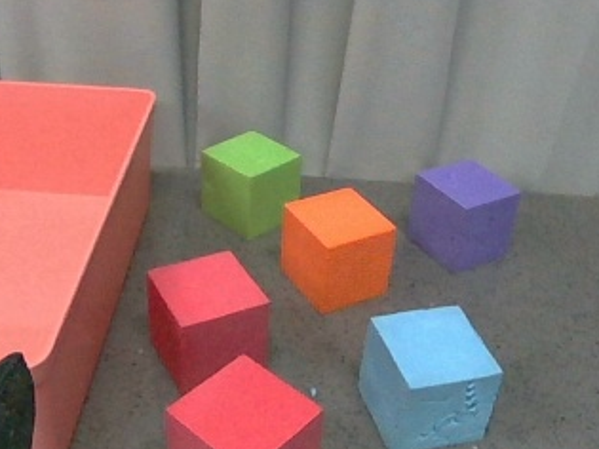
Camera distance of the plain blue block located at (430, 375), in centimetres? 42 centimetres.
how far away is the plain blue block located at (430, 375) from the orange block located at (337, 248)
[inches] 5 inches.
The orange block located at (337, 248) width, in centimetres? 9 centimetres.
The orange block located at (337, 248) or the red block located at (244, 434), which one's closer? The red block.
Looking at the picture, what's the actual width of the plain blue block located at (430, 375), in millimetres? 88 millimetres.
